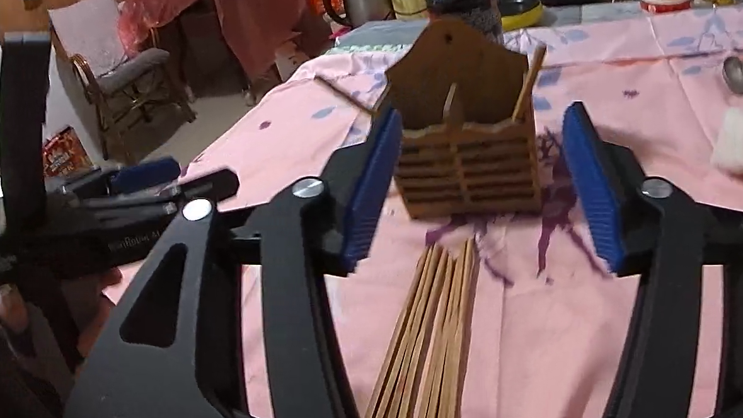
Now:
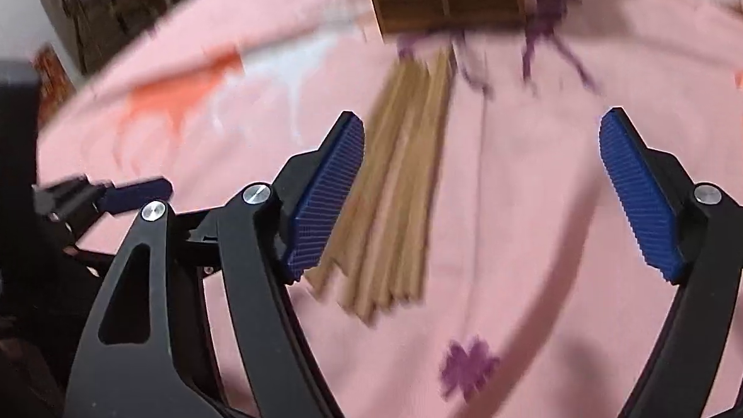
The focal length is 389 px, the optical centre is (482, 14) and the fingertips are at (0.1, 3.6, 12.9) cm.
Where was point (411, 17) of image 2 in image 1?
[435, 202]
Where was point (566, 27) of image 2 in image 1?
[579, 212]
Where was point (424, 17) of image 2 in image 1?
[447, 203]
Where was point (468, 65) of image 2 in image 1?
[489, 254]
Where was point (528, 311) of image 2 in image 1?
out of view
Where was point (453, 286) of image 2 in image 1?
out of view
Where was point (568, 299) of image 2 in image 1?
out of view
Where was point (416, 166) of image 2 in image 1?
[447, 353]
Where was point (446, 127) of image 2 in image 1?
[471, 318]
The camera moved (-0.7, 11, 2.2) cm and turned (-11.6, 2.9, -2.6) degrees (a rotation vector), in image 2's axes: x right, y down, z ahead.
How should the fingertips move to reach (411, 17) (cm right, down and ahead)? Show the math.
In image 1: (435, 202)
Lens distortion: too large to triangulate
Depth by eye ≈ 35.9 cm
Right of the camera = (x - centre x) · depth / focal length = (411 - 482) · 35.9 / 389 = -6.6 cm
Down from the camera = (y - centre y) · depth / focal length = (17 - 14) · 35.9 / 389 = 0.3 cm
From the fingertips = (right, down, depth) - fingertips = (-6.6, 0.3, 35.9) - (0.1, 3.6, 12.9) = (-6.7, -3.3, 23.0) cm
Between the fingers? no
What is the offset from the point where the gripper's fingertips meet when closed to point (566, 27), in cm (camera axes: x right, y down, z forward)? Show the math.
In image 1: (579, 212)
Lens distortion: too large to triangulate
Depth by eye ≈ 35.1 cm
Right of the camera = (x - centre x) · depth / focal length = (566 - 482) · 35.1 / 389 = 7.6 cm
Down from the camera = (y - centre y) · depth / focal length = (27 - 14) · 35.1 / 389 = 1.2 cm
From the fingertips = (right, down, depth) - fingertips = (7.6, 1.2, 35.1) - (0.1, 3.6, 12.9) = (7.5, -2.4, 22.2) cm
Between the fingers? no
